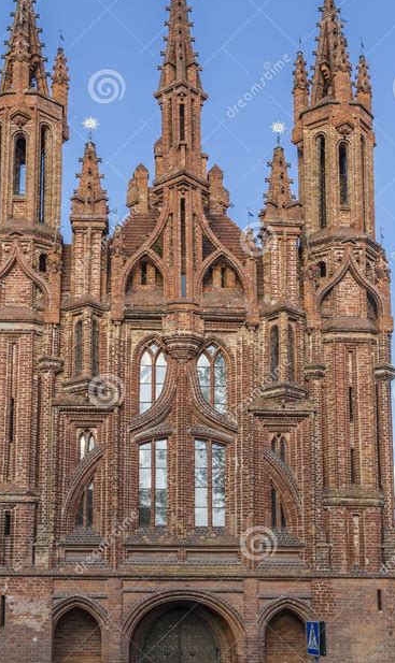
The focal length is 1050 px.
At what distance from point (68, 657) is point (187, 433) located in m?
7.46

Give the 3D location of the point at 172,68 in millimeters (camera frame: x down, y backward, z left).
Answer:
(-8990, -35768, 844)

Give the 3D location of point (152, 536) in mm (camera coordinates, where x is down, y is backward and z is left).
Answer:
(6192, -31650, 1362)

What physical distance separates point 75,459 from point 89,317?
14.3 ft

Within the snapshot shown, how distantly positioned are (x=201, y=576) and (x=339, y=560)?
4.17 meters

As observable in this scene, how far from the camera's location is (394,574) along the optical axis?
31693 millimetres

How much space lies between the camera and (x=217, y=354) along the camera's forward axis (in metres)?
33.7

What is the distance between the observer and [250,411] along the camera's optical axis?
32.6 m

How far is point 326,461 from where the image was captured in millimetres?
32575

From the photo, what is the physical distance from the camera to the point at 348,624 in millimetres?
31006

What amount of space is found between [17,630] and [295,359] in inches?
463

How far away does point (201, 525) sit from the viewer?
3219cm

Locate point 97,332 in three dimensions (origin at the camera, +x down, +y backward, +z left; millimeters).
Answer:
(33, -32554, 3106)

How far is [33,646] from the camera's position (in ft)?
97.7

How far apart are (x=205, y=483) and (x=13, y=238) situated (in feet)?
31.9

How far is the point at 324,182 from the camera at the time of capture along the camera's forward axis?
3542cm

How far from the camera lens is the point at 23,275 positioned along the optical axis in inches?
1289

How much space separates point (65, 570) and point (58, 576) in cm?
27
